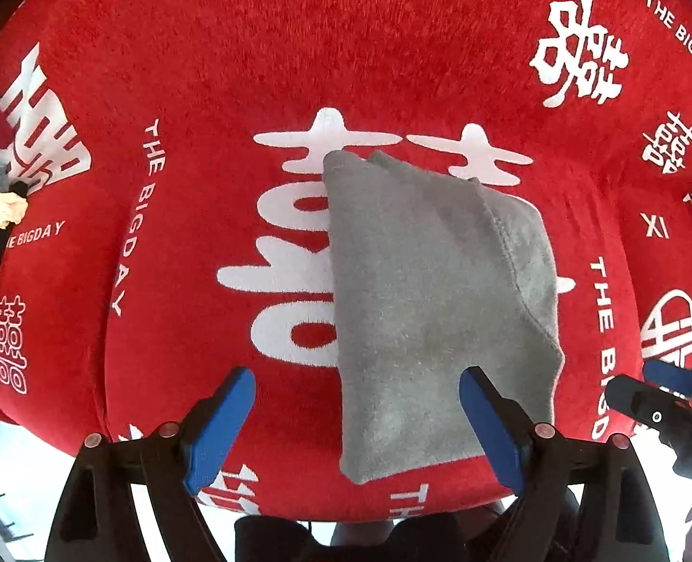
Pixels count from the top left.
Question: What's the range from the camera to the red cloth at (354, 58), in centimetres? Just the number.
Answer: 27.4

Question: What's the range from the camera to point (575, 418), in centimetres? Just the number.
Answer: 25.7

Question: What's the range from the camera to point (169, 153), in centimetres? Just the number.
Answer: 36.2

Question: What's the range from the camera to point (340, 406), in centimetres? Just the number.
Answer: 26.3

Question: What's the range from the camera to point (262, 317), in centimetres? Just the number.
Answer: 28.3

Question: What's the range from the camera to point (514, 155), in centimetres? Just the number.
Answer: 35.7

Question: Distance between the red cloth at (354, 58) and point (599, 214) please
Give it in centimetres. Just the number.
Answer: 43.0

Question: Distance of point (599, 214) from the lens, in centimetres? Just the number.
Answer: 33.5

